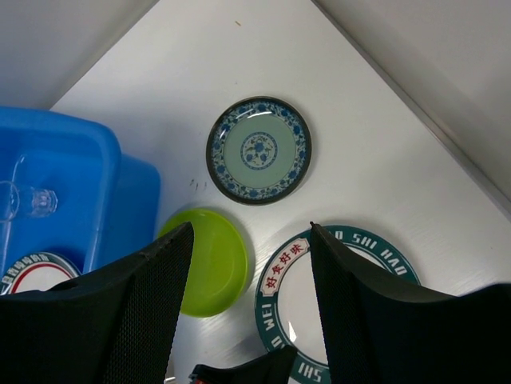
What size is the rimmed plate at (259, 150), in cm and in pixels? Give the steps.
Physical size: about 14.7 cm
Edges: (258, 97), (258, 204)
Size in the image = 204 - 97 = 107 px
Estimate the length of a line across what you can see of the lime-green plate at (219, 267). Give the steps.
Physical size: about 14.5 cm
Edges: (193, 210), (222, 310)
Size in the image = sqrt((222 - 193)^2 + (310 - 210)^2) = 104 px
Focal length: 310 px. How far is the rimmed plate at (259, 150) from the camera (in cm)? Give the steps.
Depth = focal length * physical size / size in the image = 310 * 14.7 / 107 = 42.6 cm
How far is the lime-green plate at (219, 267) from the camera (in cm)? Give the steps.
Depth = focal length * physical size / size in the image = 310 * 14.5 / 104 = 43.2 cm
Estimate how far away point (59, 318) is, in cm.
5.3
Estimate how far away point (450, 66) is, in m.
0.32
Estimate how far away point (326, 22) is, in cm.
42.8
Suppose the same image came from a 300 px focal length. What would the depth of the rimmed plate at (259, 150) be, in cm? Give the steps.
Depth = focal length * physical size / size in the image = 300 * 14.7 / 107 = 41.2 cm
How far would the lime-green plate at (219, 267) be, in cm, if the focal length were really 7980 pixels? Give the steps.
Depth = focal length * physical size / size in the image = 7980 * 14.5 / 104 = 1112.6 cm
